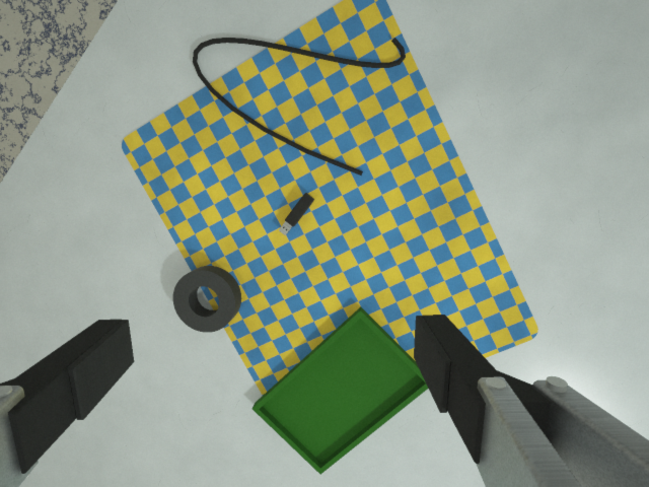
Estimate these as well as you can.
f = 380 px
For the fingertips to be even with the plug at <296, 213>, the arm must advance 23.1 centimeters.
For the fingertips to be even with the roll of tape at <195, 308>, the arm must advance 23.8 centimeters.
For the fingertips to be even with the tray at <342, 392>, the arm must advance 22.3 centimeters.
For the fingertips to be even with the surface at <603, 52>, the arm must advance 21.2 centimeters.
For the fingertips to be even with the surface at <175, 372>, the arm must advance 25.3 centimeters.
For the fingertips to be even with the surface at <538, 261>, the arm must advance 20.8 centimeters.
